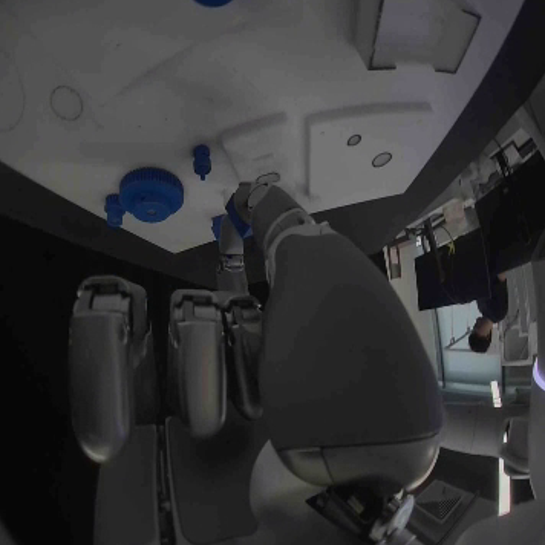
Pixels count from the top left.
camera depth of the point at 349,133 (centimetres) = 14.9
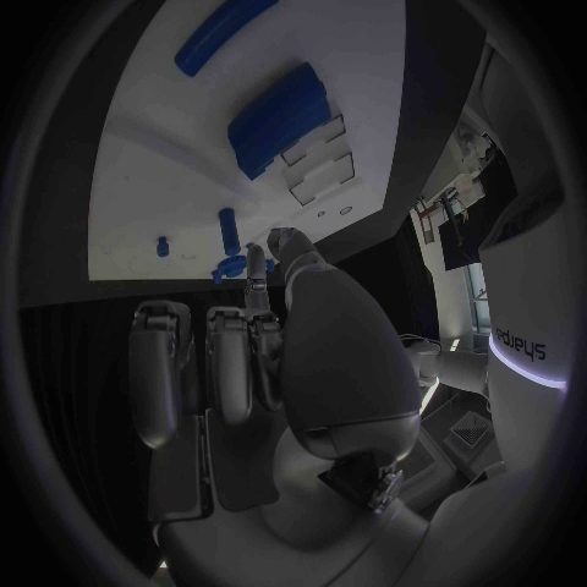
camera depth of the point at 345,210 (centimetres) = 26.1
